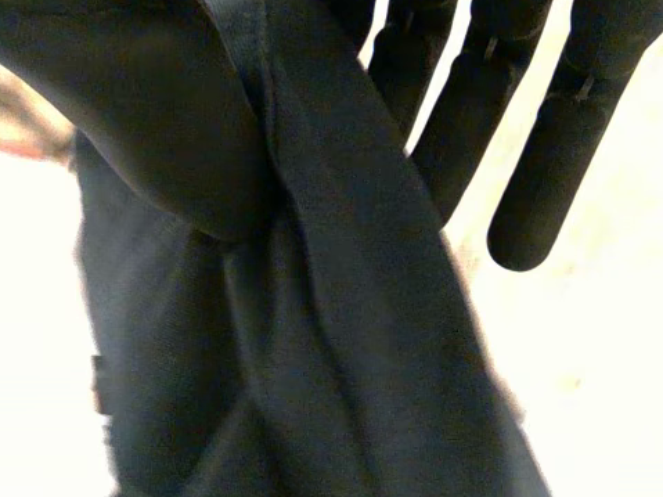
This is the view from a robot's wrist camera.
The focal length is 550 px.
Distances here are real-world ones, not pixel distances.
Question: Measure point (474, 267) to point (551, 346), straight line. Round it.
Answer: 5 inches

Question: point (658, 326) further than 50 inches from cam
Return a boolean.
Answer: False

Question: Which would the camera see as farther away: point (651, 121) or point (497, 152)?
Answer: Point (497, 152)

Question: which is deeper point (644, 489) or point (474, 267)
Answer: Point (474, 267)

Question: Please tell me the depth of point (551, 346) as seen from the camera. Round it.
Answer: 24 inches

